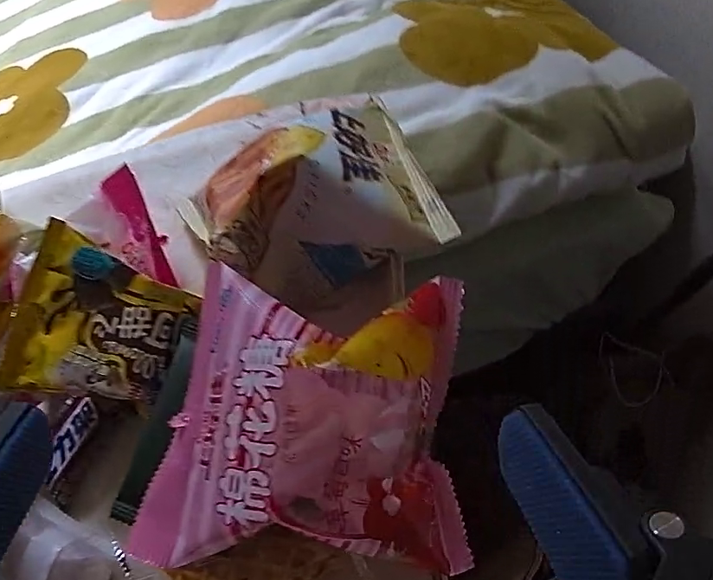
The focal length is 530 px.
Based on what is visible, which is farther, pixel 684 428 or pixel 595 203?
pixel 684 428

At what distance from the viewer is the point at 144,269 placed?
0.880 feet

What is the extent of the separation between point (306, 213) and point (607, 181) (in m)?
0.36

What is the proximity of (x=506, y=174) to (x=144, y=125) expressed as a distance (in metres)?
0.43

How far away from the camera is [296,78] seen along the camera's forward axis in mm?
541

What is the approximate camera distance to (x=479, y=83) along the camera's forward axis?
49.2 cm

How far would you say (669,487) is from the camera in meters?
0.63

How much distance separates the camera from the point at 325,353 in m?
0.17

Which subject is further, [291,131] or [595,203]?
[595,203]

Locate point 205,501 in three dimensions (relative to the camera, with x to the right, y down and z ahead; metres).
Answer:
(-0.047, 0.070, 0.160)

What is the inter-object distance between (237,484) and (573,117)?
44.4cm

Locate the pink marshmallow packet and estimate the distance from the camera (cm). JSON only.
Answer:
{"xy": [315, 430], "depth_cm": 15.3}

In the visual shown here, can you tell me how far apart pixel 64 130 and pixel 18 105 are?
13.9cm

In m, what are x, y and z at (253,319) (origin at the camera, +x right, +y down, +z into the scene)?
(-0.035, 0.010, 0.178)

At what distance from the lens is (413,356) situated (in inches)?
6.98

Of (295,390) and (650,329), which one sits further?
(650,329)

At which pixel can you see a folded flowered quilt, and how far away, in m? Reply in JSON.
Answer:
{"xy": [272, 15], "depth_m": 0.673}

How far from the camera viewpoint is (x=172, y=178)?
0.33 metres

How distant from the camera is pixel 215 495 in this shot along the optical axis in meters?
0.16
